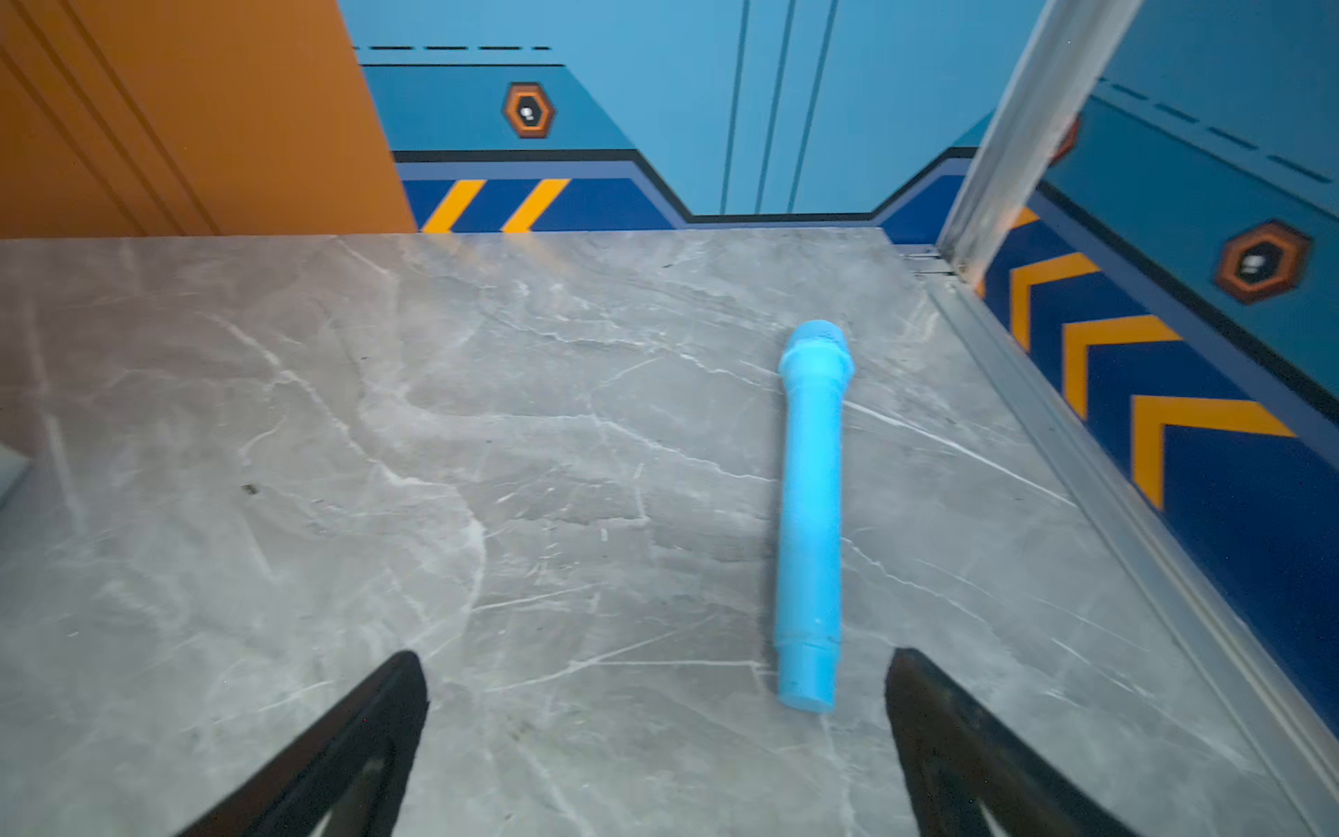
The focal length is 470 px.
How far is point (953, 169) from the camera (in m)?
0.482
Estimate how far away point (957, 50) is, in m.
0.410
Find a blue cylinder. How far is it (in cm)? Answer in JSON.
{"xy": [816, 361], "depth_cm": 31.4}
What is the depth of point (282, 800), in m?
0.061
